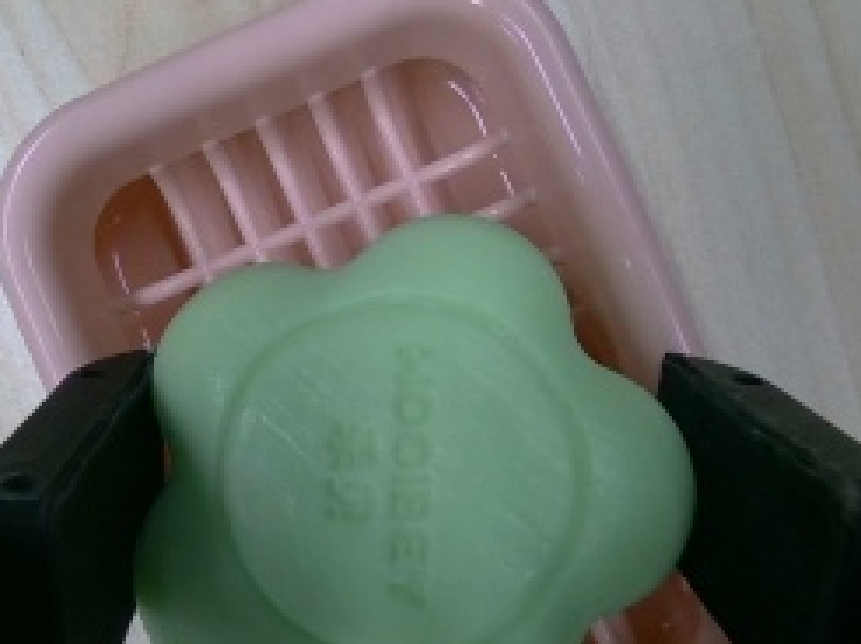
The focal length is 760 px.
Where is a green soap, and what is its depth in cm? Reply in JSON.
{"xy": [428, 502], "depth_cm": 7.2}
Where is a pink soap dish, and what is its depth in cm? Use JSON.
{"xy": [379, 106], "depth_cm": 12.0}
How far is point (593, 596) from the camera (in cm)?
7.3
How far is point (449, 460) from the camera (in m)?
0.072
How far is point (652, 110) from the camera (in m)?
0.132
